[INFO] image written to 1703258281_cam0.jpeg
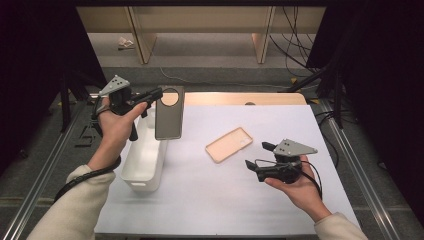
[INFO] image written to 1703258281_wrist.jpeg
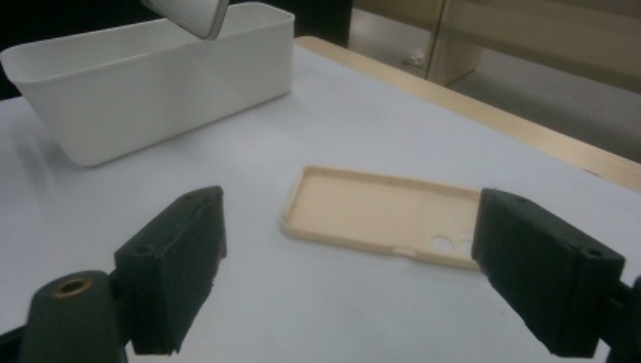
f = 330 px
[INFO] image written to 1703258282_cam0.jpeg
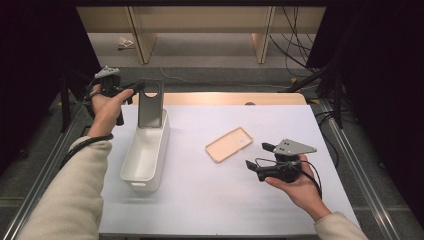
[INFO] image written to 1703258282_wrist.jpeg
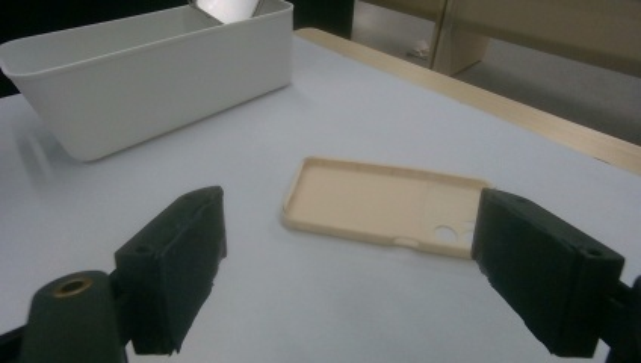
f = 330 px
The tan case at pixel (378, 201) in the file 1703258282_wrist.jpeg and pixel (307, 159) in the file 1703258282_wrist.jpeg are 7.8 centimeters apart.
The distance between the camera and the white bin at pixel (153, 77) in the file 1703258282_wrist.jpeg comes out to 30.8 centimeters.
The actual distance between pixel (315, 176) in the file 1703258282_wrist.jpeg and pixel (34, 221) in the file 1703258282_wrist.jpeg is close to 23.3 centimeters.
